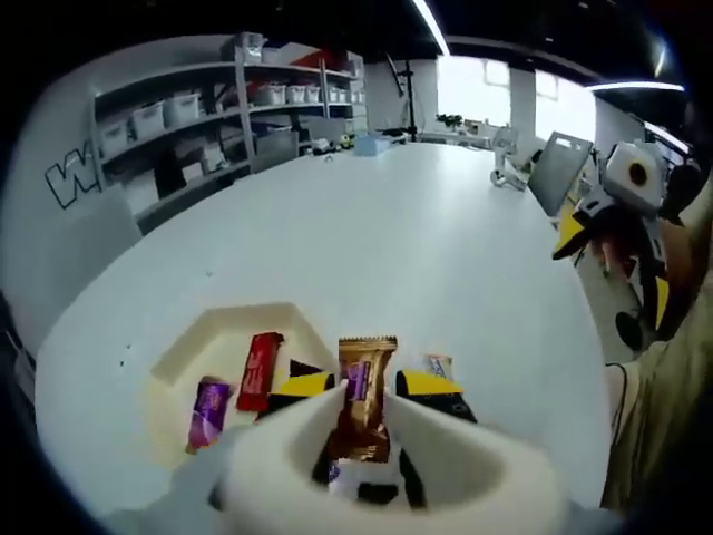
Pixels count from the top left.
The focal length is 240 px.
(1) Camera-to-brown snack bar located at [364, 402] range, in centimetres?
Solution: 11.3
(2) Distance from camera to the purple wrapped candy located at [208, 410]: does it exceed 40 centimetres?
Solution: nope
(3) In terms of distance to the camera, which is greater: the red bar located at [261, 369] or the cream tray located at [240, 323]?
Solution: cream tray
(4) Depth of the surface at [243, 117] minus depth of the surface at [183, 351], in centimetres?
Solution: 149.5
